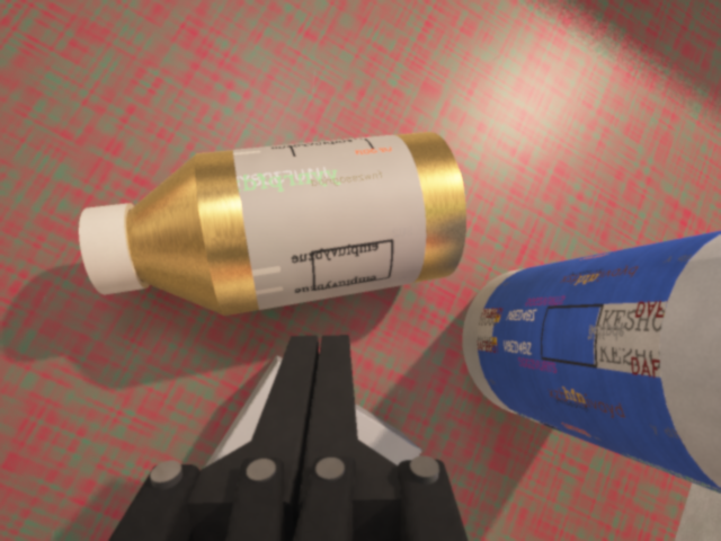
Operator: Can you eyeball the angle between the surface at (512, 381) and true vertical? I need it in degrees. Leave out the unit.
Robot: 0
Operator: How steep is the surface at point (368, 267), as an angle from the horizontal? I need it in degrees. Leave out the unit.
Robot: 49
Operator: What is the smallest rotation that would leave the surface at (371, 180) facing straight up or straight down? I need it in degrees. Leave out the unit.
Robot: 12
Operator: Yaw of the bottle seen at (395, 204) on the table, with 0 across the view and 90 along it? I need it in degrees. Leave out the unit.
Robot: 10
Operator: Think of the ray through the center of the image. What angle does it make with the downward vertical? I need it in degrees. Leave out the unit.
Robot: 13
